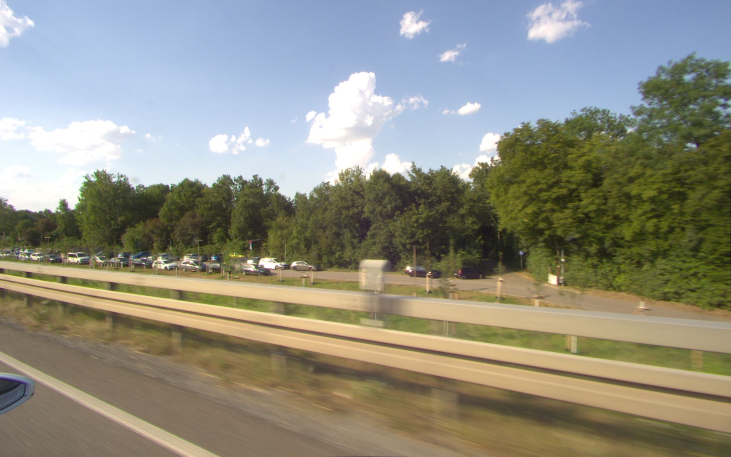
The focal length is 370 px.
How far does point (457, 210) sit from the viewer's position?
5456 centimetres

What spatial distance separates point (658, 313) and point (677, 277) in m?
3.76

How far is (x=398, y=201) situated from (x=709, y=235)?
31285 millimetres

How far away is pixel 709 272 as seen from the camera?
27830 millimetres

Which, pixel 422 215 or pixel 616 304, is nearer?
pixel 616 304

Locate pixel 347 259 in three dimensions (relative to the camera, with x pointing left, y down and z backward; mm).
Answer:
(2701, 3458, -54787)

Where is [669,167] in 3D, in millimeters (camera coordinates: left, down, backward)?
(-23986, -5140, -29552)

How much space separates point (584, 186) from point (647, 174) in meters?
5.69

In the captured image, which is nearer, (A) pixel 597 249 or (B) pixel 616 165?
(A) pixel 597 249

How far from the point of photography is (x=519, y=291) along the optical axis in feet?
123

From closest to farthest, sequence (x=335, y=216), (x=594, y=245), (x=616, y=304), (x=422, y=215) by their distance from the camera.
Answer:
(x=616, y=304), (x=594, y=245), (x=422, y=215), (x=335, y=216)

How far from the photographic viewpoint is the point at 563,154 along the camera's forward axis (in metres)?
38.2

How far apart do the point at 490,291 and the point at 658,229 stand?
47.6ft

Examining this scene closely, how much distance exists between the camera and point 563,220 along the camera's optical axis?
111ft

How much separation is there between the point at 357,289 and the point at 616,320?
100ft

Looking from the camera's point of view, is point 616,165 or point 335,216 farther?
point 335,216

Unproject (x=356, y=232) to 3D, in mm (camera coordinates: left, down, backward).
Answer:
(1390, -426, -57148)

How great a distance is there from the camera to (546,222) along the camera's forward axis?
36744mm

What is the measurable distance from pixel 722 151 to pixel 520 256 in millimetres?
28801

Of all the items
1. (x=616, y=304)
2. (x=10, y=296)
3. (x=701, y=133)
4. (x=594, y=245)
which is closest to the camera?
(x=10, y=296)

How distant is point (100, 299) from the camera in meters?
5.90

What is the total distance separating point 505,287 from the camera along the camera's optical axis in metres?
39.2

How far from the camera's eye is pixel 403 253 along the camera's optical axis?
50.6m
